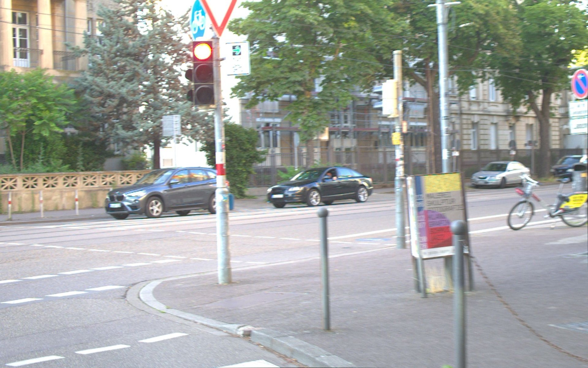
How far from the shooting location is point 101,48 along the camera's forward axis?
4346cm

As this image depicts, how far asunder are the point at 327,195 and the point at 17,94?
12.0m

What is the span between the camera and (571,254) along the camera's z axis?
14.8 metres

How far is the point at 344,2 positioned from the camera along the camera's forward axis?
139 feet

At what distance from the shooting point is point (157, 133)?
137 ft

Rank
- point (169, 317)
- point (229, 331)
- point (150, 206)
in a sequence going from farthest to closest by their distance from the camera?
point (150, 206)
point (169, 317)
point (229, 331)

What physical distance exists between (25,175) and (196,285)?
25036 mm

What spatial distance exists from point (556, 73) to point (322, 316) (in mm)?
52068

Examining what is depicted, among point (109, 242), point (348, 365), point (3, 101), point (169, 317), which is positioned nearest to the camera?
point (348, 365)

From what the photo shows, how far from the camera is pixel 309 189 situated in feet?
124

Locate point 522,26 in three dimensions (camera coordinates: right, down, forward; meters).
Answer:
(11.87, -7.88, 54.13)

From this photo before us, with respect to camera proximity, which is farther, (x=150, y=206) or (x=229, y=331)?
(x=150, y=206)

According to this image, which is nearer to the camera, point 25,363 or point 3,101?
point 25,363

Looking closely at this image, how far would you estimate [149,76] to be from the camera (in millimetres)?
42382

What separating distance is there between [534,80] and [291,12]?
2044 cm

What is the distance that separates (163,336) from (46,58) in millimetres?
37893

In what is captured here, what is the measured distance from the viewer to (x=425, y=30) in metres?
51.1

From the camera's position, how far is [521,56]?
57.6 meters

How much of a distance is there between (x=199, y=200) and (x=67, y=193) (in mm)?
7639

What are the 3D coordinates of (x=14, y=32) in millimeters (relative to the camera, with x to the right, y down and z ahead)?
(-11156, -5884, 42159)

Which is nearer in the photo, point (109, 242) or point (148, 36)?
point (109, 242)

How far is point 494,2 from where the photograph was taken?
4967 centimetres

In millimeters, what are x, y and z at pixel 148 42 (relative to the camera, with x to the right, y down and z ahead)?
(-5707, -5439, 41685)
